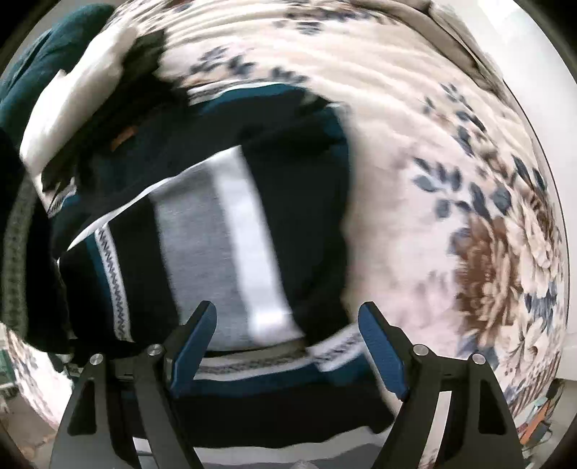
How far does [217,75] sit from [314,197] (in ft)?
0.714

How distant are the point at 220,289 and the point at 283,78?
243mm

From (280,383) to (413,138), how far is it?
0.937ft

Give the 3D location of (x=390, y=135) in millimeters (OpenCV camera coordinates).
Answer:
(110, -120, 203)

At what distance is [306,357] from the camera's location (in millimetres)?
168

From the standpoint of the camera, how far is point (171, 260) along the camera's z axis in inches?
6.29

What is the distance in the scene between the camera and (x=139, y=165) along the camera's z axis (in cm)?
18.1

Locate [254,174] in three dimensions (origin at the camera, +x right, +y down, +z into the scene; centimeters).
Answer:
(-2.5, -5.1, 15.5)

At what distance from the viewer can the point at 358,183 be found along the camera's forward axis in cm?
20.0

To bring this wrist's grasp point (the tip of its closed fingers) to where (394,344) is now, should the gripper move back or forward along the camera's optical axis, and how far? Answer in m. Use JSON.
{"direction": "back", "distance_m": 0.059}

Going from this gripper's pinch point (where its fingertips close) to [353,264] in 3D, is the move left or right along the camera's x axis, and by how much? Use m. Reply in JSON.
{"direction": "right", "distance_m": 0.056}

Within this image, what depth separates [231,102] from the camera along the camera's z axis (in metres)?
0.177

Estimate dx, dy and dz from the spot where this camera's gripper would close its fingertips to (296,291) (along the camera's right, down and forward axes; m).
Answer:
(0.004, -0.003, 0.027)

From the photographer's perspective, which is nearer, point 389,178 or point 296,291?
point 296,291

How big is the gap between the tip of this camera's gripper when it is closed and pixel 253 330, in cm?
4.7

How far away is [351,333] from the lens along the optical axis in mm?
164

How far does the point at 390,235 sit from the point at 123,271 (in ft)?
0.827

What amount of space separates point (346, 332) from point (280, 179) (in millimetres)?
129

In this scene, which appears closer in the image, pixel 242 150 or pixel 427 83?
pixel 242 150

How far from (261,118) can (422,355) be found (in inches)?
7.73

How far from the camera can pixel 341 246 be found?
0.546ft

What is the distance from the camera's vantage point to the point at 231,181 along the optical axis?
155mm

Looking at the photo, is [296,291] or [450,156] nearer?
[296,291]

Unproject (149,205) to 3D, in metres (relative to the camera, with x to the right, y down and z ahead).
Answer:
(-0.120, -0.034, 0.161)

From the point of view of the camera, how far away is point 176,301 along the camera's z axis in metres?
0.162
